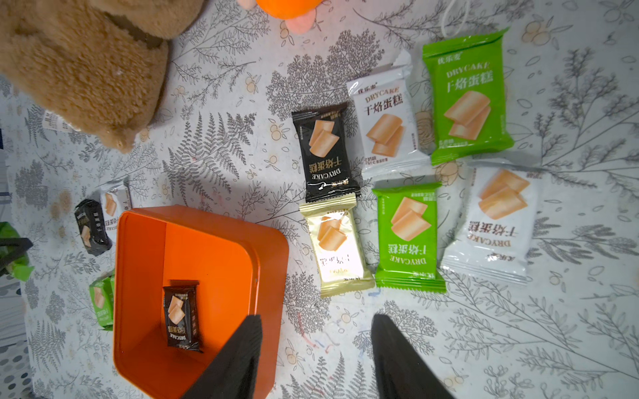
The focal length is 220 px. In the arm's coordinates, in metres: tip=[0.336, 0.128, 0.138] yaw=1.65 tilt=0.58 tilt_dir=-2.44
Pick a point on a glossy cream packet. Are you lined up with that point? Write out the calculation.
Glossy cream packet: pixel (344, 275)
Where the gripper would land: (362, 261)
Offset right in the image ≈ -0.015 m
Offset up in the image ≈ -0.014 m
Image right, in the arm's axes = (cos(yaw), sin(yaw)) = (cos(1.65), sin(1.65)) = (-0.079, 0.997)
Image up, in the arm's axes = (-sin(yaw), cos(yaw)) = (-0.997, -0.079)
Move = offset right × image right + offset up × image up = -0.015 × (-0.079, 0.997) + (-0.014) × (-0.997, -0.079) = (0.015, -0.014) m
Goal = tip + move = (0.336, 0.128) + (0.015, -0.014) = (0.351, 0.114) m
Length of the move = √(0.015² + (-0.014)²) = 0.021 m
Lined up (within 0.02 m)? 0.021 ≥ 0.02, so no
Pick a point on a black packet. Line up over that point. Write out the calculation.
Black packet: pixel (327, 171)
Where the gripper would land: (362, 261)
Offset right in the image ≈ -0.030 m
Offset up in the image ≈ 0.075 m
Image right, in the arm's axes = (cos(yaw), sin(yaw)) = (cos(1.65), sin(1.65)) = (-0.079, 0.997)
Image up, in the arm's axes = (-sin(yaw), cos(yaw)) = (-0.997, -0.079)
Move = offset right × image right + offset up × image up = -0.030 × (-0.079, 0.997) + 0.075 × (-0.997, -0.079) = (-0.072, -0.036) m
Goal = tip + move = (0.336, 0.128) + (-0.072, -0.036) = (0.264, 0.092) m
Length of the move = √((-0.072)² + (-0.036)²) = 0.080 m
Already lined up (within 0.02 m)? 0.080 ≥ 0.02, so no
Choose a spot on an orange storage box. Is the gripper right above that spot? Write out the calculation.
Orange storage box: pixel (176, 243)
Where the gripper would land: (362, 261)
Offset right in the image ≈ -0.243 m
Offset up in the image ≈ -0.005 m (as if seen from straight overhead; perspective puts the point's pixel above the landing spot)
Image right, in the arm's axes = (cos(yaw), sin(yaw)) = (cos(1.65), sin(1.65)) = (-0.079, 0.997)
Image up, in the arm's axes = (-sin(yaw), cos(yaw)) = (-0.997, -0.079)
Move = offset right × image right + offset up × image up = -0.243 × (-0.079, 0.997) + (-0.005) × (-0.997, -0.079) = (0.024, -0.242) m
Goal = tip + move = (0.336, 0.128) + (0.024, -0.242) = (0.360, -0.114) m
Length of the move = √(0.024² + (-0.242)²) = 0.243 m
Lined up (within 0.02 m)? 0.243 ≥ 0.02, so no
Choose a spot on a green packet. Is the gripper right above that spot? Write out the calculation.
Green packet: pixel (464, 63)
Where the gripper would land: (362, 261)
Offset right in the image ≈ 0.075 m
Offset up in the image ≈ 0.144 m
Image right, in the arm's axes = (cos(yaw), sin(yaw)) = (cos(1.65), sin(1.65)) = (-0.079, 0.997)
Image up, in the arm's axes = (-sin(yaw), cos(yaw)) = (-0.997, -0.079)
Move = offset right × image right + offset up × image up = 0.075 × (-0.079, 0.997) + 0.144 × (-0.997, -0.079) = (-0.149, 0.063) m
Goal = tip + move = (0.336, 0.128) + (-0.149, 0.063) = (0.187, 0.191) m
Length of the move = √((-0.149)² + 0.063²) = 0.162 m
Lined up (within 0.02 m)? 0.162 ≥ 0.02, so no
